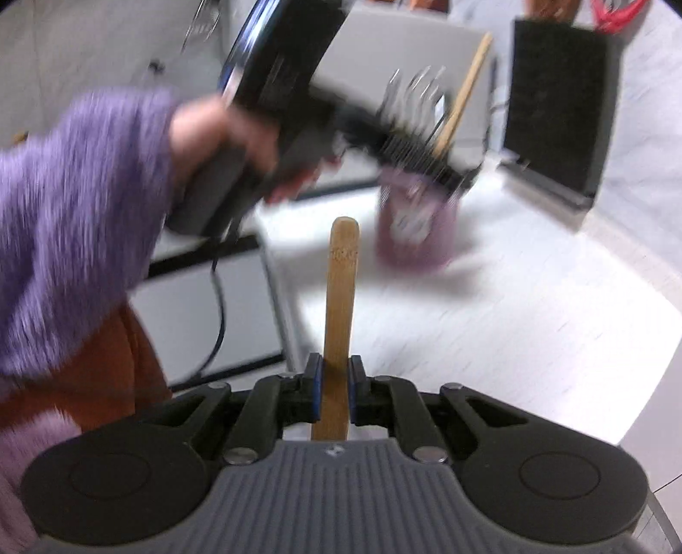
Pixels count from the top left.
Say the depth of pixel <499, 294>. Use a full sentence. Pixel <499, 294> has a depth from the camera of 27.8 centimeters.
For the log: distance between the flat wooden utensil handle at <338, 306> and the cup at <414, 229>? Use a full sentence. In the real scene, the flat wooden utensil handle at <338, 306> and the cup at <414, 229> are separated by 18.2 centimeters, point to point.
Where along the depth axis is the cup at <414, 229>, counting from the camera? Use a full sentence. The cup at <414, 229> lies at roughly 28.4 centimeters from the camera.
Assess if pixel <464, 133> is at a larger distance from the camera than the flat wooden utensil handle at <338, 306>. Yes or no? yes
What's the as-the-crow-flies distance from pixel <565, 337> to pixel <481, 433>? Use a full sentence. The straight-line distance between pixel <565, 337> and pixel <481, 433> is 23.8 centimeters.
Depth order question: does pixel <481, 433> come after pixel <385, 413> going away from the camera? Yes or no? no
